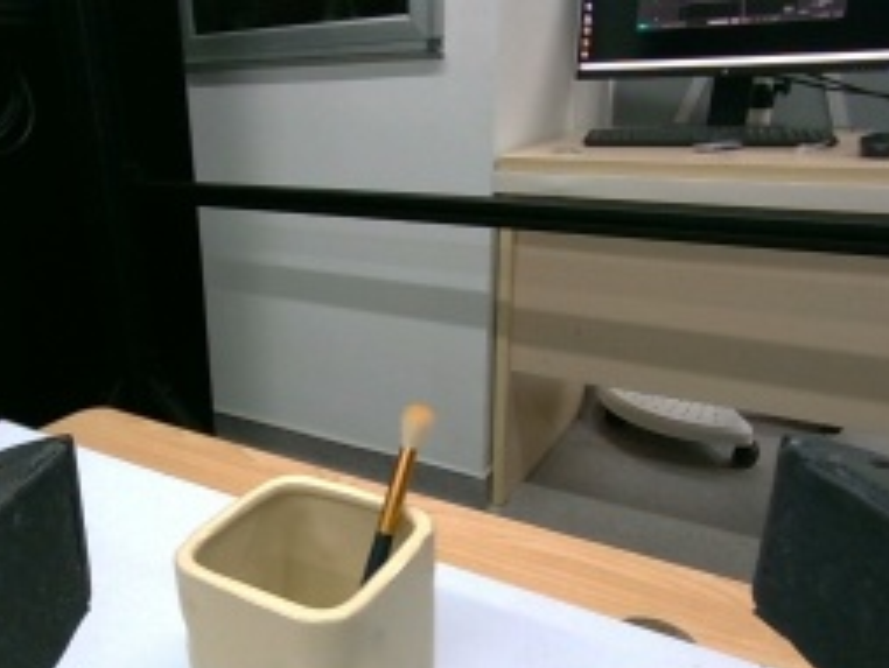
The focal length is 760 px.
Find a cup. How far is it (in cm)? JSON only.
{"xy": [309, 638], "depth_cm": 24.7}
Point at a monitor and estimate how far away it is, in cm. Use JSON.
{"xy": [736, 43], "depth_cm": 146.0}
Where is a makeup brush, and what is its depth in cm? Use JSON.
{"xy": [414, 428], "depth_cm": 31.1}
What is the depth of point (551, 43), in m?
1.50
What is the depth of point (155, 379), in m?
1.70
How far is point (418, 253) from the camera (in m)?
1.54
